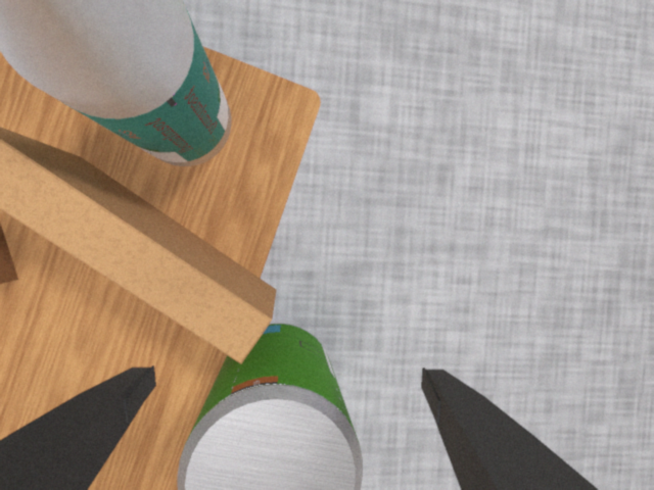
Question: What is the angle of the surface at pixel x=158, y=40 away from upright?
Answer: Around 27°.

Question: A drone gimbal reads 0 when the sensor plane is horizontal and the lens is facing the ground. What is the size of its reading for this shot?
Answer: Around 7°.

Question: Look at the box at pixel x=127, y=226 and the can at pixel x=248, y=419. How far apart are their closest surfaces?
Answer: Around 0.5 centimetres.

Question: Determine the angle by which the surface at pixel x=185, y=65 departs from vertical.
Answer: Around 0°.

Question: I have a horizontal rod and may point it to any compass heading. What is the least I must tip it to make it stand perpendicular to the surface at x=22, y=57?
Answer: Around 27°.

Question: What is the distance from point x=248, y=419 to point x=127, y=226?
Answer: Around 9.3 centimetres.

